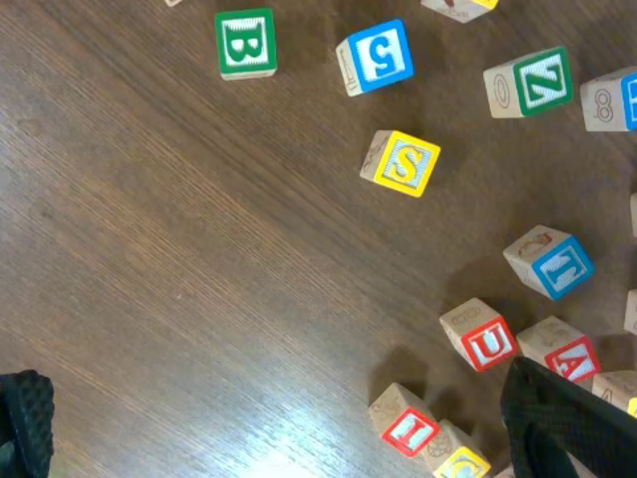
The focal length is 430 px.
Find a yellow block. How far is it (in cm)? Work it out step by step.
Position in the image: (406, 165)
Opposite edges: (397, 189), (417, 139)
Size in the image = √((417 - 397)² + (189 - 139)²) = 54 px
True size ≈ 3.0 cm
Depth = focal length × true size / size in the image = 430 × 3.0 / 54 = 23.9 cm
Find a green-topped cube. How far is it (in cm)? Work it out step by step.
Position in the image: (247, 25)
Opposite edges: (218, 46), (275, 41)
Size in the image = √((275 - 218)² + (46 - 41)²) = 57 px
True size ≈ 2.9 cm
Depth = focal length × true size / size in the image = 430 × 2.9 / 57 = 21.9 cm
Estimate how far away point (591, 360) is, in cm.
27.6
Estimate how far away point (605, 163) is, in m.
0.276
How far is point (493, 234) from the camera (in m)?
0.285
